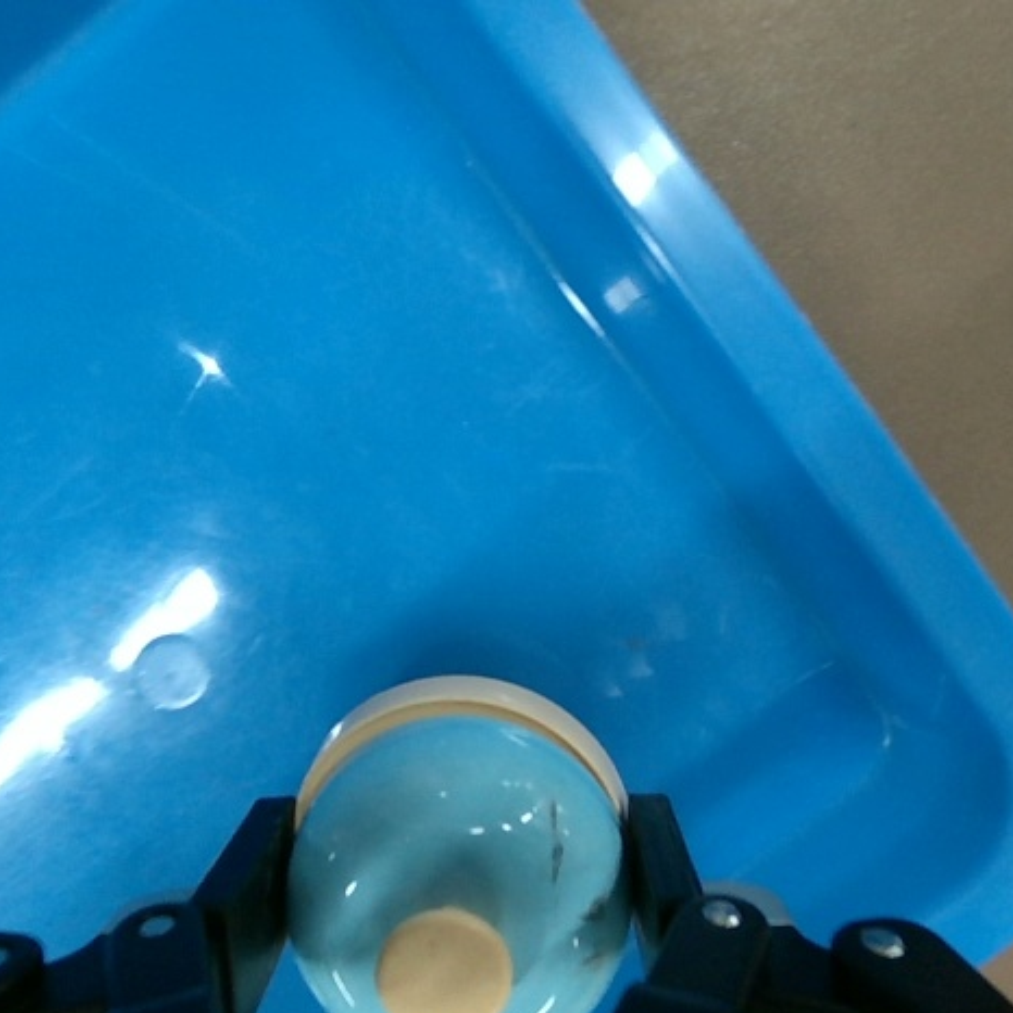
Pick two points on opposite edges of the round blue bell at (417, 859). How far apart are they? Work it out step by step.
Real span ~ 5.4 cm
Edge pixels: (292, 859), (624, 859)
Span in the image = 624 - 292 = 332 px
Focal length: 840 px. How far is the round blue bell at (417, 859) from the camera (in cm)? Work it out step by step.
Distance from the camera = focal length * real span / span in the image = 840 * 5.4 / 332 = 13.7 cm
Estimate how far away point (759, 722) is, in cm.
17.9
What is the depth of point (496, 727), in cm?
14.0
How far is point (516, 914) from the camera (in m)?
0.128
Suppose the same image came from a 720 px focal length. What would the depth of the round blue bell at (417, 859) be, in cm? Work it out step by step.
Distance from the camera = focal length * real span / span in the image = 720 * 5.4 / 332 = 11.7 cm
